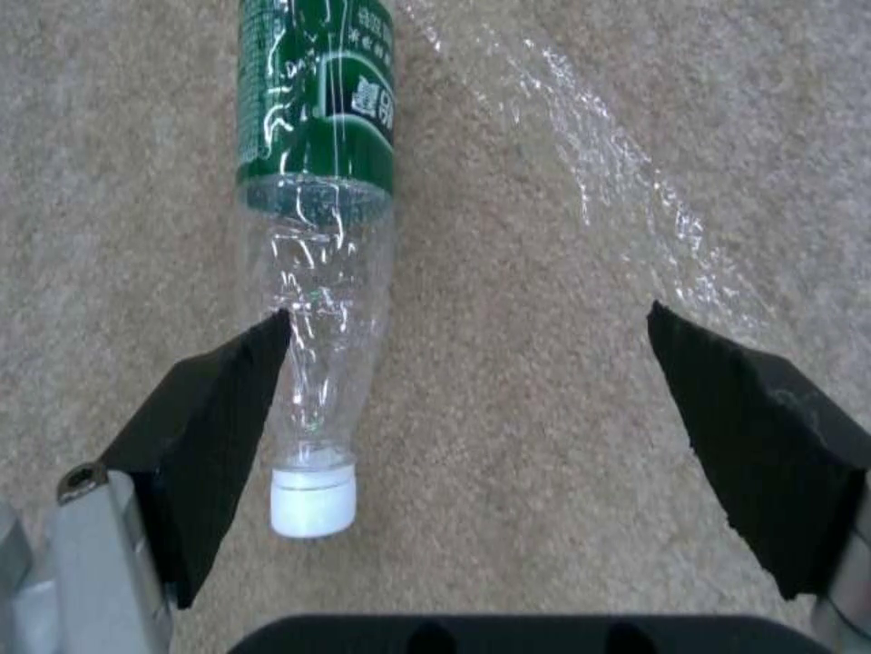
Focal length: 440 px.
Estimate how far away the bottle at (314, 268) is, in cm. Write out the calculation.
True span ~ 5.6 cm
Endpoints: (239, 268), (392, 269)
Span in the image = sqrt((392 - 239)**2 + (269 - 268)**2) = 153 px
Distance from the camera = focal length * true span / span in the image = 440 * 5.6 / 153 = 16.1 cm
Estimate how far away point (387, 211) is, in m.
0.170
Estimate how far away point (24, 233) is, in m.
0.208
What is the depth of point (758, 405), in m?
0.084
